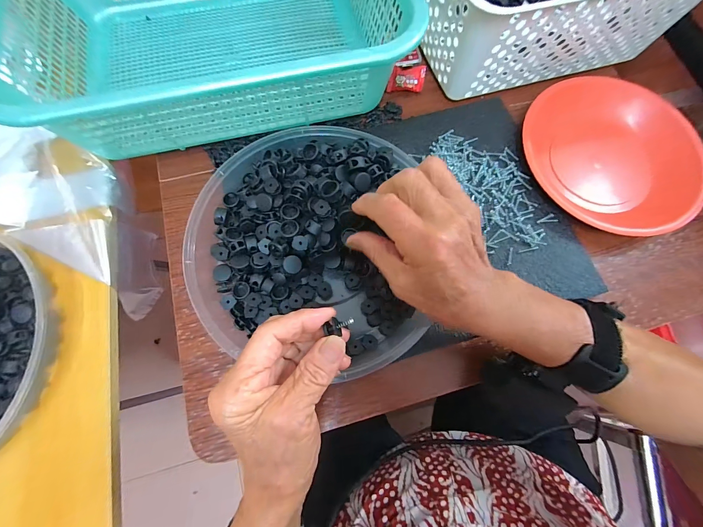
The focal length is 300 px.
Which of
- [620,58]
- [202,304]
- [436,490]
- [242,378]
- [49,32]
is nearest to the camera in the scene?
[242,378]

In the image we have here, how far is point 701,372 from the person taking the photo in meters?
0.199

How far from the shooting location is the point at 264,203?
0.274 metres

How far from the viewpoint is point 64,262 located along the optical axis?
287 millimetres

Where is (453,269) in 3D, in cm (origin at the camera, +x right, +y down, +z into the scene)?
(6.3, 0.4, 18.3)

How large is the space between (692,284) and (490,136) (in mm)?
264

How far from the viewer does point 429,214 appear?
187 mm

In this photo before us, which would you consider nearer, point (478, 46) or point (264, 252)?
point (264, 252)

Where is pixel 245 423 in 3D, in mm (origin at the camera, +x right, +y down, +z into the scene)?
(-58, 88, 163)

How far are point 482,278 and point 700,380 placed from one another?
0.162 m

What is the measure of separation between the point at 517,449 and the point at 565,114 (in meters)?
0.377

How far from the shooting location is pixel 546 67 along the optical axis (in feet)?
1.131

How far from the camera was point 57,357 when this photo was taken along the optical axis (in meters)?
0.267

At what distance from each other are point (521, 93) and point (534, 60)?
1.84 inches

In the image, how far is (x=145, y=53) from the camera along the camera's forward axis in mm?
387

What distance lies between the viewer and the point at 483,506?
0.258 meters

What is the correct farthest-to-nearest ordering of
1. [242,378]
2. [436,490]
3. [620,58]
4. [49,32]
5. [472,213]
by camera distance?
[620,58], [49,32], [436,490], [472,213], [242,378]

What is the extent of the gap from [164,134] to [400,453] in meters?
0.426

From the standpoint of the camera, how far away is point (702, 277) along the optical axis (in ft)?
1.029

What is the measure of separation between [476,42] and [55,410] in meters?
0.518

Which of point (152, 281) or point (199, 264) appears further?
point (152, 281)

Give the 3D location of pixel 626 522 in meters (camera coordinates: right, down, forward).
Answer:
(0.429, 0.404, 0.461)
